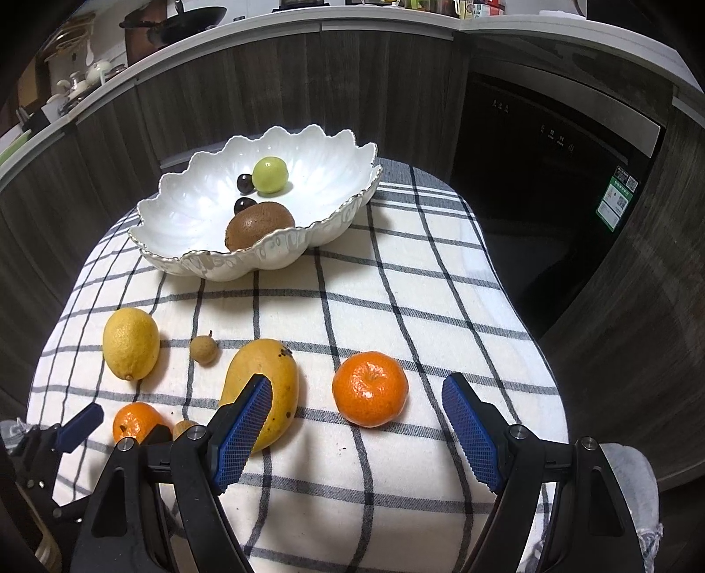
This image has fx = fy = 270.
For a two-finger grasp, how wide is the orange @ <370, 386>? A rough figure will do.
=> 0.04 metres
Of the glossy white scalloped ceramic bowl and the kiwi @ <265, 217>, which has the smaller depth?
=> the kiwi
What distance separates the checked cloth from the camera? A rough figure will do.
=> 0.13 metres
